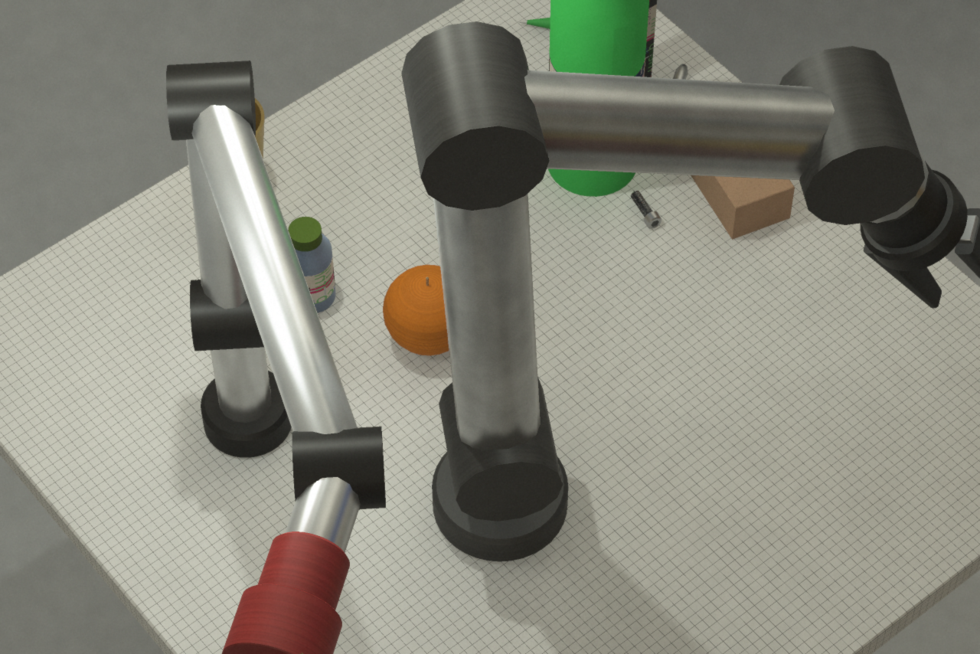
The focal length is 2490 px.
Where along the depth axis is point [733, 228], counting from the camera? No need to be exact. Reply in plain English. Depth: 2.3 m.
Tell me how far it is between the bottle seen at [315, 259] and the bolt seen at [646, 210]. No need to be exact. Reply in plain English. Just about 0.3 m.
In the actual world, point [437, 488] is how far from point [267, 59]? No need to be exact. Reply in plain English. They're about 1.3 m apart.
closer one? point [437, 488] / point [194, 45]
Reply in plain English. I'd say point [437, 488].
